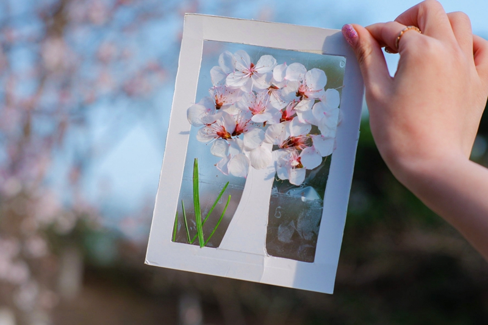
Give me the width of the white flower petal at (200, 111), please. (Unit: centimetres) 1.4 cm
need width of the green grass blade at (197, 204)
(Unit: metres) I'd estimate 0.004 m.
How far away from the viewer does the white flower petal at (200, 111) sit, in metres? The camera is 0.333 m from the white flower petal at (200, 111).
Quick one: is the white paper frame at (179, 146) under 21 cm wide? Yes.
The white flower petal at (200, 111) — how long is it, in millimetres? Looks like 21 mm.
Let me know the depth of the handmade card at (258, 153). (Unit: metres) 0.330 m from the camera.
